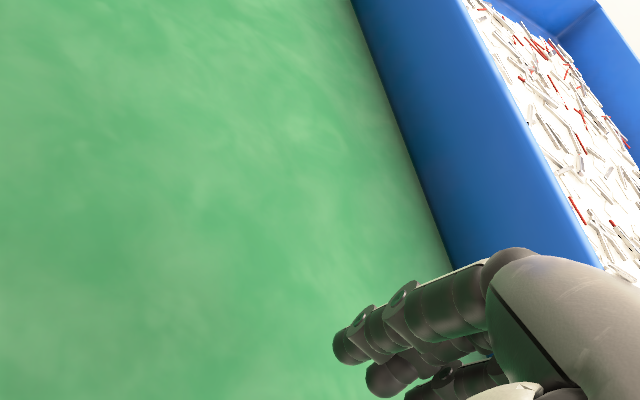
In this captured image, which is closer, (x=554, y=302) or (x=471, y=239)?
(x=554, y=302)

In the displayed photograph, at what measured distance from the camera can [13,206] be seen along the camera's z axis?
0.230 meters

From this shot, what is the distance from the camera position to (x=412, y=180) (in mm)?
439

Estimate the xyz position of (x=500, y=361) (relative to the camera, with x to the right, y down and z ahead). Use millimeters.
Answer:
(29, 26, 96)

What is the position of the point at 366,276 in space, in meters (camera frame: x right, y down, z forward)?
(0.027, 0.044, 0.344)

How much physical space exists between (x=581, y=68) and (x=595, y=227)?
1.544ft

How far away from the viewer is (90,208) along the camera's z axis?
252mm

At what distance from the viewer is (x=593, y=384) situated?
0.070 metres

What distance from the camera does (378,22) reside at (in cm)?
50.7

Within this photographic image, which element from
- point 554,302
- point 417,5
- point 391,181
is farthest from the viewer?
point 417,5

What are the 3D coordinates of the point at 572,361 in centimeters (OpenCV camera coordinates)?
(3.2, 2.0, 7.6)

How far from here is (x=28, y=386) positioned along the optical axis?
0.199 meters

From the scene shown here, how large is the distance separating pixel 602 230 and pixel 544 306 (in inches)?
20.61

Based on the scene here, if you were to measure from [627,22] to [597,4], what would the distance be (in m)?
0.623

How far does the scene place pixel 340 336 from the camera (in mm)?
176

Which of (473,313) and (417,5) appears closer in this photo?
(473,313)

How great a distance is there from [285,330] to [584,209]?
0.401 m

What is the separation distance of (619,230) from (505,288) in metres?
0.558

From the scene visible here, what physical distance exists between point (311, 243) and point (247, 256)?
4.7cm

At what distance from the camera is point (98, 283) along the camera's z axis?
235mm

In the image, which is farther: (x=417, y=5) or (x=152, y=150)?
(x=417, y=5)

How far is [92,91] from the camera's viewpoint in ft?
0.946

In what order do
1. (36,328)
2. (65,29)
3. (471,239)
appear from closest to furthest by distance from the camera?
1. (36,328)
2. (65,29)
3. (471,239)
